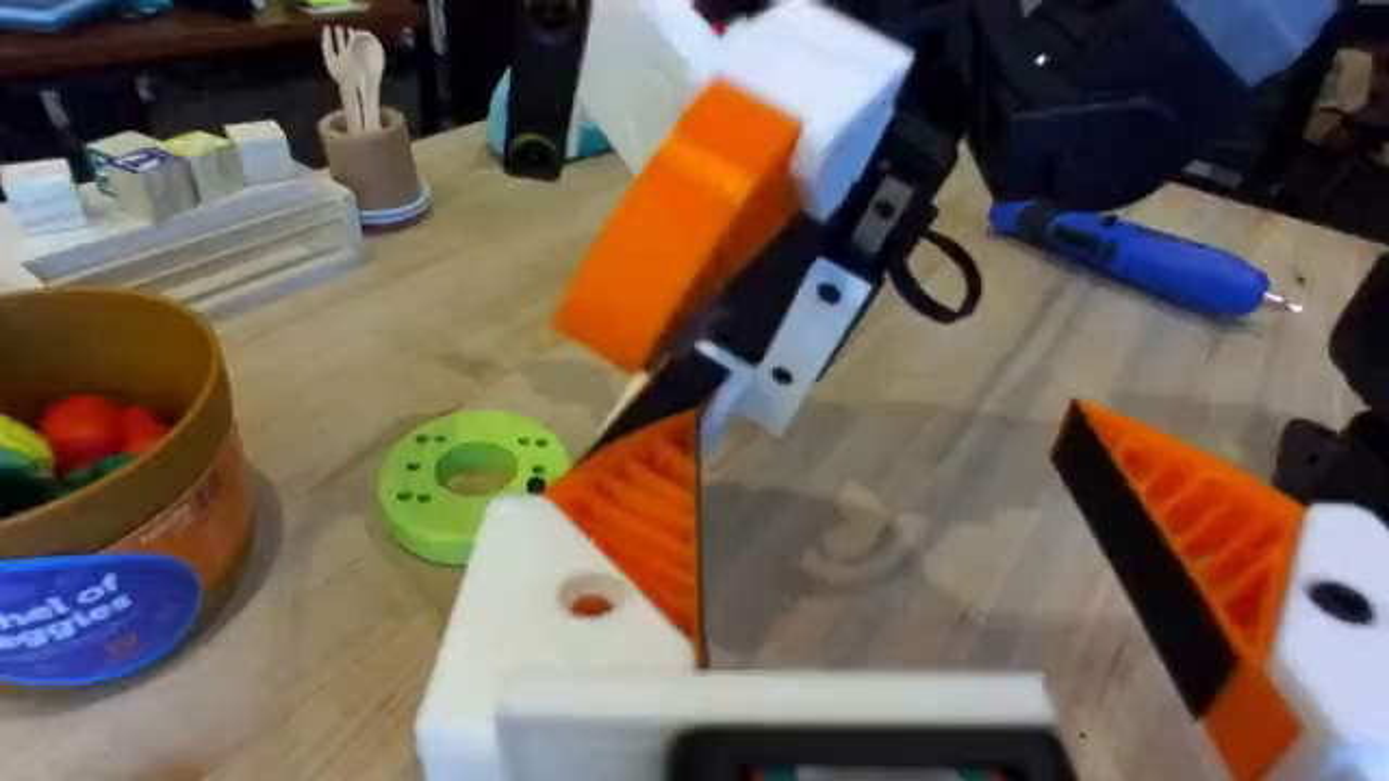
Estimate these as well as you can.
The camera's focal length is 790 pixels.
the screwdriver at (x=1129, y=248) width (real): 4.4 centimeters
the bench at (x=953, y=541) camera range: 38.8 centimeters
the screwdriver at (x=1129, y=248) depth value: 59.9 centimeters
